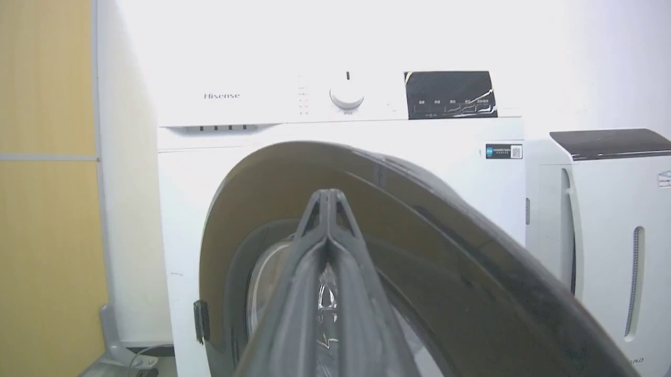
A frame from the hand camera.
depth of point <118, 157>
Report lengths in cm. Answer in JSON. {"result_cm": 85.3}
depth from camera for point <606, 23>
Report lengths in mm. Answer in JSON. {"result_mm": 856}
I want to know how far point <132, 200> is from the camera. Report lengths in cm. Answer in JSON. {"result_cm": 88.0}
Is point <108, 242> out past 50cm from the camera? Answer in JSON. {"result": true}
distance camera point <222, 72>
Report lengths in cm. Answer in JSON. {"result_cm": 41.7}
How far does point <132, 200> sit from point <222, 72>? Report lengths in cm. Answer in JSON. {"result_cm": 73.6}
